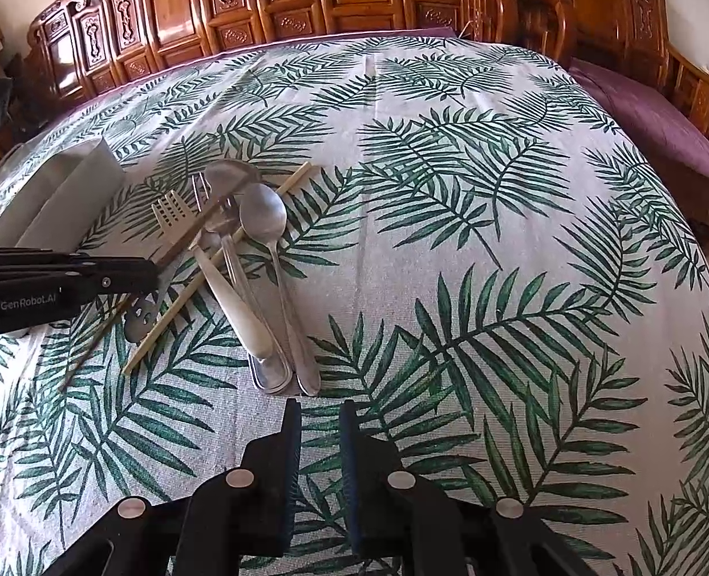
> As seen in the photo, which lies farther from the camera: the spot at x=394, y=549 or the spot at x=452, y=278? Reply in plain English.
Probably the spot at x=452, y=278.
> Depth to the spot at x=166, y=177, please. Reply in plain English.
It's about 0.280 m away.
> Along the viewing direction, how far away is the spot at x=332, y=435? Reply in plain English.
Close to 0.140 m.
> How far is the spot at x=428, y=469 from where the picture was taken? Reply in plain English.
I'd say 0.128 m.
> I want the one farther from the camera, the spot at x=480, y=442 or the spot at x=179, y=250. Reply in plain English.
Probably the spot at x=179, y=250.
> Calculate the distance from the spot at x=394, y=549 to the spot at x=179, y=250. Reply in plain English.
The distance is about 0.217 m.
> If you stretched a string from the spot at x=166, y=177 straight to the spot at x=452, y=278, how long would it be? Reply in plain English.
Looks like 0.261 m.
